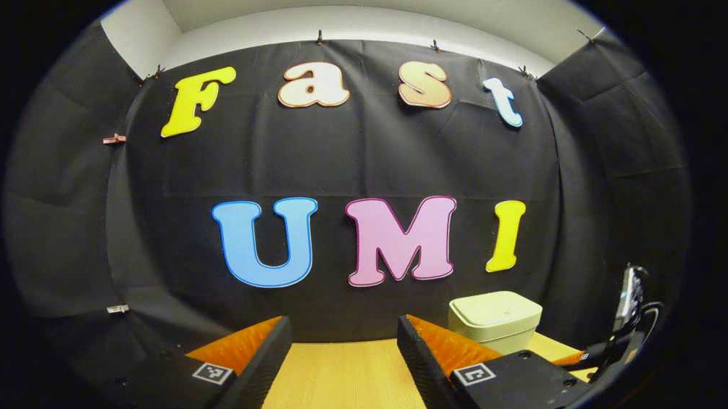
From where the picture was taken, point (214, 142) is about 0.627 meters away.
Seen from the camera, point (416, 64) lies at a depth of 0.741 meters.
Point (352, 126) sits 0.694 meters from the camera.
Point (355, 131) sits 0.694 meters from the camera.
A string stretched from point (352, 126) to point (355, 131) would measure 0.022 meters.
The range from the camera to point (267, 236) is 0.639 meters.
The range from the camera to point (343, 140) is 0.688 meters.
